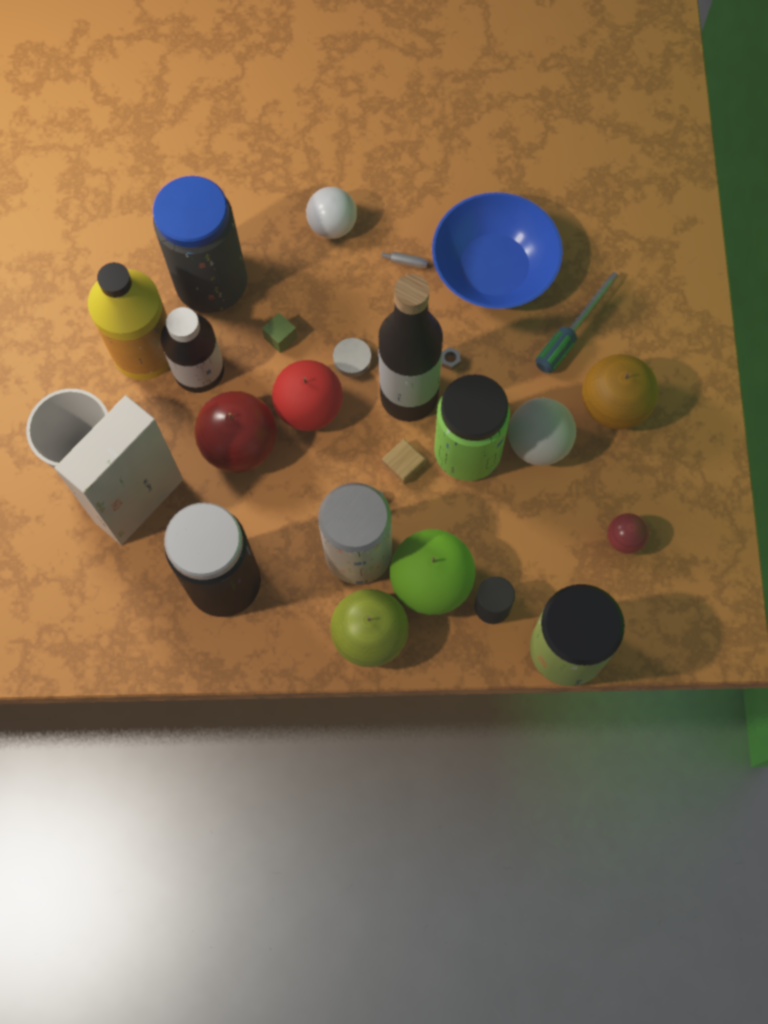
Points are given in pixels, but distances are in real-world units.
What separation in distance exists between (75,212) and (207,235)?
9.93 inches

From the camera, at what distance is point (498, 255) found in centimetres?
138.0

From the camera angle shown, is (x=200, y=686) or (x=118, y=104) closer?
(x=200, y=686)

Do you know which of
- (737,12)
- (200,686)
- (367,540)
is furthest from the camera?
(737,12)

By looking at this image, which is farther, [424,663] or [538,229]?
[538,229]

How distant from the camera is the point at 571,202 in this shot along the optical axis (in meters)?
1.403

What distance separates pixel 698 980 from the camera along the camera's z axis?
175.4 cm

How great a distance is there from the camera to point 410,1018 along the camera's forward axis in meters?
1.743

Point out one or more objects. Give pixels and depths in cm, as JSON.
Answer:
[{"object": "can", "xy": [356, 532], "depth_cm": 116.6}, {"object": "ball", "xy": [628, 533], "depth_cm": 125.0}]

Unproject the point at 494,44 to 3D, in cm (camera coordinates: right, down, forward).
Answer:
(12.4, -52.5, 146.5)

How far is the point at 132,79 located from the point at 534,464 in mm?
634

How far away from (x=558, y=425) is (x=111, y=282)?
44.2 cm

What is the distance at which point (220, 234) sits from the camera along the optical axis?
48.93 inches

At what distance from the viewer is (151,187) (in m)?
1.414

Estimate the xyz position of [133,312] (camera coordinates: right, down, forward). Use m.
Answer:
(-0.236, -0.188, 1.229)

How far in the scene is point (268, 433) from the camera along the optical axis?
1.266 m

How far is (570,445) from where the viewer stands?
127.3 cm

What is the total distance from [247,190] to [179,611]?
0.469 m
